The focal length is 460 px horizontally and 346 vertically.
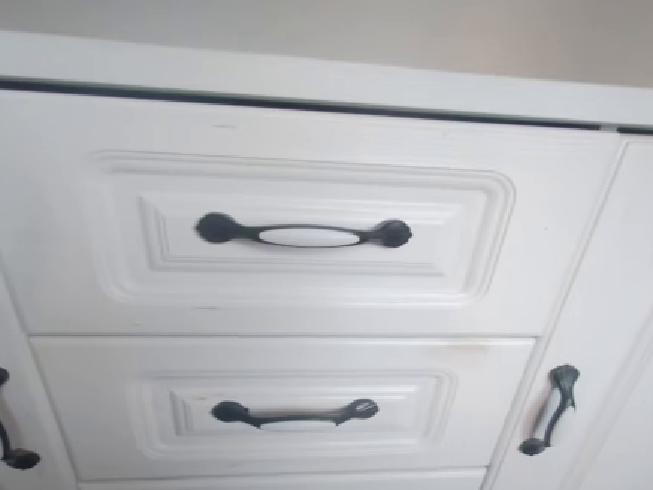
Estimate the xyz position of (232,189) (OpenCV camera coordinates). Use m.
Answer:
(-0.058, -0.042, 0.309)

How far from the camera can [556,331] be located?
36.8 centimetres

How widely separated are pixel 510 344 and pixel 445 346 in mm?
57

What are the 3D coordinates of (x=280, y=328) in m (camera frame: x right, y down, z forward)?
(-0.035, 0.086, 0.349)

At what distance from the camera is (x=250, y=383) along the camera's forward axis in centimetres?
36.6

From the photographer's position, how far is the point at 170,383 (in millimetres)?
362

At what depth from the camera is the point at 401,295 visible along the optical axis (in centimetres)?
34.4

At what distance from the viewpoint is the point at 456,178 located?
0.315 metres

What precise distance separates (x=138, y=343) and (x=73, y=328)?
1.79 inches

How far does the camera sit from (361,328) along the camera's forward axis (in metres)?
0.354

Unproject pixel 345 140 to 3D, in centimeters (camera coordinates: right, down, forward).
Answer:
(1.2, -7.9, 30.2)

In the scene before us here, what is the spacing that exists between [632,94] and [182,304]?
1.099ft

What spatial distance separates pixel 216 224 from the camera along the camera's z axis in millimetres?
301

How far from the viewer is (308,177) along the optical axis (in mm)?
309

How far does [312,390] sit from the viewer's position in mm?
373

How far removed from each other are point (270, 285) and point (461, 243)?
0.467 feet
